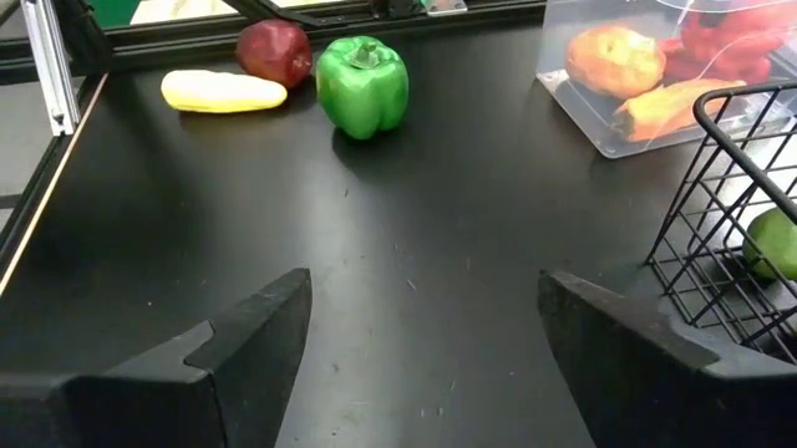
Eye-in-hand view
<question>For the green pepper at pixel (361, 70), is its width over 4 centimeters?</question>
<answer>yes</answer>
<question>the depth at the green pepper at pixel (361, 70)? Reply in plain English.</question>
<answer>The estimated depth of the green pepper at pixel (361, 70) from the camera is 13.4 inches.</answer>
